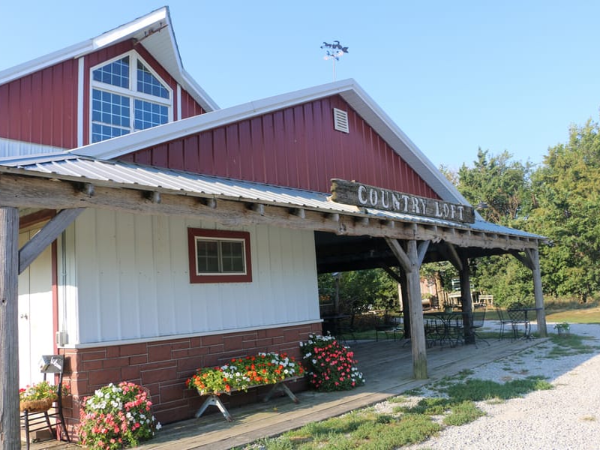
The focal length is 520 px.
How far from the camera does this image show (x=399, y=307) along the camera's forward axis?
25.8 m

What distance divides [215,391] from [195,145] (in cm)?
358

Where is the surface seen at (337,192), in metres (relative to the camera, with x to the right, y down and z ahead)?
(0.57, -0.49, 7.92)

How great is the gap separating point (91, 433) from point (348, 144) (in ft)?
23.2

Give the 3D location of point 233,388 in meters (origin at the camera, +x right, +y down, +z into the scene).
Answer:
(-0.80, 1.99, 6.37)

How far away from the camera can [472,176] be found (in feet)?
125

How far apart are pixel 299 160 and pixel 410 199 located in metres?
2.12

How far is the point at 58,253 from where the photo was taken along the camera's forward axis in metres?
6.13

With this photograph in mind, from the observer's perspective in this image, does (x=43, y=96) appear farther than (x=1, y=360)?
Yes

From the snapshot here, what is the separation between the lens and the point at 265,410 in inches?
268

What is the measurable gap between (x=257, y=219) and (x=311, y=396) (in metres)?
2.99

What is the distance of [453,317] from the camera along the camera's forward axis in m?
13.5

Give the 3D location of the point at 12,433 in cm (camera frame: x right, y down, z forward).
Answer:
(-216, 157, 400)

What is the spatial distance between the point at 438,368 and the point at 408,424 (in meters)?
3.99

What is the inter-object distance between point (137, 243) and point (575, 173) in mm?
36225

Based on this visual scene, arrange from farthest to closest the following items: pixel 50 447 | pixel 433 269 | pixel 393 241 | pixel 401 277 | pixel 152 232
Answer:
pixel 433 269
pixel 401 277
pixel 393 241
pixel 152 232
pixel 50 447

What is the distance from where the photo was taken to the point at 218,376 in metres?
6.42

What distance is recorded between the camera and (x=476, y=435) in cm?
525

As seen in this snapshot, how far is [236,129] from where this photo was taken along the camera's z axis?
8.45m

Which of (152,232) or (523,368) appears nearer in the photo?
(152,232)

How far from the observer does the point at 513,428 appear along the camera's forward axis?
5.43m

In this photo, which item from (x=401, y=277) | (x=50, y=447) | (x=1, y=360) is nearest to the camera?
(x=1, y=360)

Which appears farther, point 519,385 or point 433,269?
point 433,269
